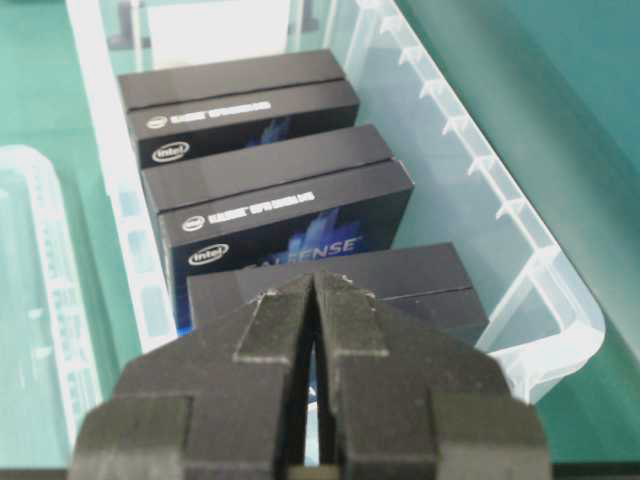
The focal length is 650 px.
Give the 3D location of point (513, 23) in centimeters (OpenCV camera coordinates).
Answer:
(16.5, -18.9, 54.3)

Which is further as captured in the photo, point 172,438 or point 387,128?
point 387,128

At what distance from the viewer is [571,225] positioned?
497 millimetres

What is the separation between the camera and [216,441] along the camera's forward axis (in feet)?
0.234

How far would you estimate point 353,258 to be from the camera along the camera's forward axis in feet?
1.068

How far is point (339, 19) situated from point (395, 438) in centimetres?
39.7

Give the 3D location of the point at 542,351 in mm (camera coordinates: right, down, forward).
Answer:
(96, 43, 274)

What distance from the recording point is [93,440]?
71 mm

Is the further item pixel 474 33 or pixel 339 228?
pixel 474 33

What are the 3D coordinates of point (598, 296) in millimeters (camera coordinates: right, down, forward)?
(207, 35, 475)

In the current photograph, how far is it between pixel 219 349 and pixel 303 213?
0.248 metres

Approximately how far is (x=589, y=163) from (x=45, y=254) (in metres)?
0.393

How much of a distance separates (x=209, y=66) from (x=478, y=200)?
18.8 cm

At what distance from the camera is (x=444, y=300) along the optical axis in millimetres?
317

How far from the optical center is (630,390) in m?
0.444

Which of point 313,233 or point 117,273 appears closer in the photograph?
point 313,233

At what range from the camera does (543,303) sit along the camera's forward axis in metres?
0.296

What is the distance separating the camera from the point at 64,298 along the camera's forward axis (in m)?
0.419

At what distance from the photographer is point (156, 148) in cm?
36.7

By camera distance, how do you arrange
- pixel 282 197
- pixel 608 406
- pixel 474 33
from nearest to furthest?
pixel 282 197 → pixel 608 406 → pixel 474 33

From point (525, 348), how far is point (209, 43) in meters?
0.280

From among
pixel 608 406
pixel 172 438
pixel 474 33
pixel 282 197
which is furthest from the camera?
pixel 474 33

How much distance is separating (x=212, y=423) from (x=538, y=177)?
19.52 inches
